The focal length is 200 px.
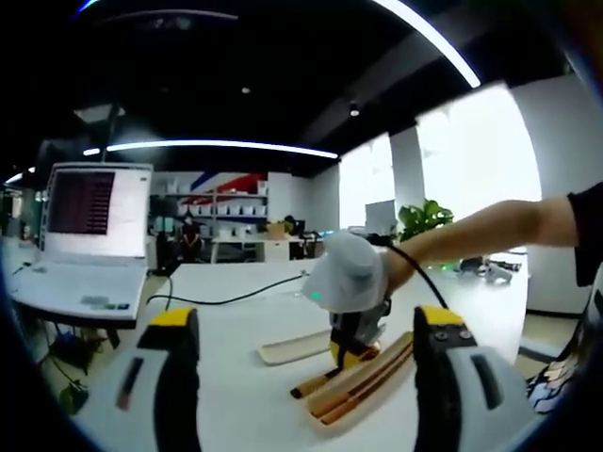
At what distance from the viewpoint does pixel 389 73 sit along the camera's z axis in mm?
1716

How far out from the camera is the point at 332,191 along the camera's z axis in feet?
14.891

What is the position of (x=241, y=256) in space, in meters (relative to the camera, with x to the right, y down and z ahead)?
(-1.492, 0.739, 4.261)

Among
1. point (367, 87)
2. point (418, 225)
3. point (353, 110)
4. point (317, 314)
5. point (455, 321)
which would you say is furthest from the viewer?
point (353, 110)

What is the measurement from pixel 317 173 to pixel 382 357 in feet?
16.893

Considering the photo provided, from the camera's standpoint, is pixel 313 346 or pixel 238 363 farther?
pixel 313 346

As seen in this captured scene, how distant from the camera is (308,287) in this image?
0.604 feet

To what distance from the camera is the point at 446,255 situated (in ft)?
0.601

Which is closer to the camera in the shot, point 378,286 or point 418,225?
point 378,286

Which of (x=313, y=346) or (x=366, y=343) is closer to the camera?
(x=366, y=343)

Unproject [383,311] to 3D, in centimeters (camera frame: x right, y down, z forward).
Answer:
(8.3, 9.5, 19.0)

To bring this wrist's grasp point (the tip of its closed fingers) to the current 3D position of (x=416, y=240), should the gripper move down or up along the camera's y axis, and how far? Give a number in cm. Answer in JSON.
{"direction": "up", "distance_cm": 3.2}

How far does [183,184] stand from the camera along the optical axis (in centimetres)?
405.1

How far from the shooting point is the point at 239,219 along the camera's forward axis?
456.1 centimetres

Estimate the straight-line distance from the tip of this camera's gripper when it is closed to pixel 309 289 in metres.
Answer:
0.060

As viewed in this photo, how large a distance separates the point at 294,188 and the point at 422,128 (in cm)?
362.1

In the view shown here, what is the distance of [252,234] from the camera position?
3.002 meters

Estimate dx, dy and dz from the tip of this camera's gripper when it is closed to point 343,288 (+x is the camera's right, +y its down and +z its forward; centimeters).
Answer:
(3.2, 0.3, 3.2)

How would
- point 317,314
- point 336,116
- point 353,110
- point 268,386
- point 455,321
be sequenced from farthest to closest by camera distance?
1. point 336,116
2. point 353,110
3. point 317,314
4. point 268,386
5. point 455,321

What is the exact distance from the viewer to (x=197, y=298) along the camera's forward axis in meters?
0.482

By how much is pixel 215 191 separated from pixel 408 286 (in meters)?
4.683

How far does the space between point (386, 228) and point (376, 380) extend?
9.584 ft

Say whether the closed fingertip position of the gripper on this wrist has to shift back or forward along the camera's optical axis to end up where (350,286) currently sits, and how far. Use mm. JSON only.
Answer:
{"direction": "forward", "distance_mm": 29}

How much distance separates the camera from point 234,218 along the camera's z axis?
4.505 meters

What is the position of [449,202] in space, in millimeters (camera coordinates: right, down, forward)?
(1840, -271, 2072)

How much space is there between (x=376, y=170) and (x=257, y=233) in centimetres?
231.6

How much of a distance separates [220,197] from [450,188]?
4.615 m
